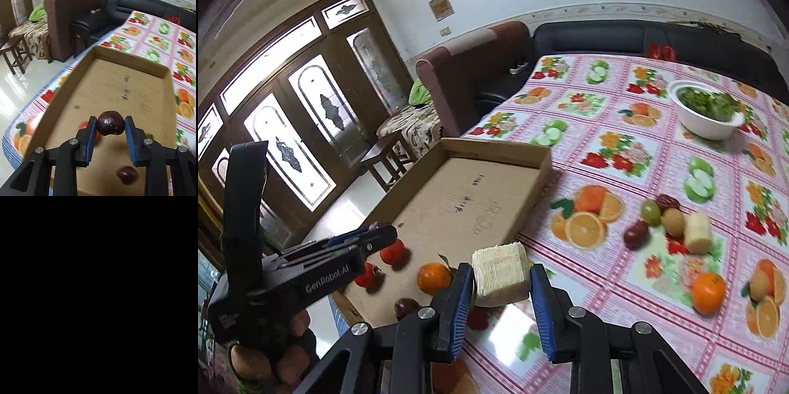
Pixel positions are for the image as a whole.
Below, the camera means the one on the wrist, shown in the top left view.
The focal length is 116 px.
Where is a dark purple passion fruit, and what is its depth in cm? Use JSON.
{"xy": [110, 123], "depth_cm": 11.3}
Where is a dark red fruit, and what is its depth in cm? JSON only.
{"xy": [127, 172], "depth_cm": 12.9}
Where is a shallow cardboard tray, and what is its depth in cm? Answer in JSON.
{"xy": [116, 82], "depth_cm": 25.8}
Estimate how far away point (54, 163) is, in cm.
6.6
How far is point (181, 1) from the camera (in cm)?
101.7
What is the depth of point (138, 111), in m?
0.218
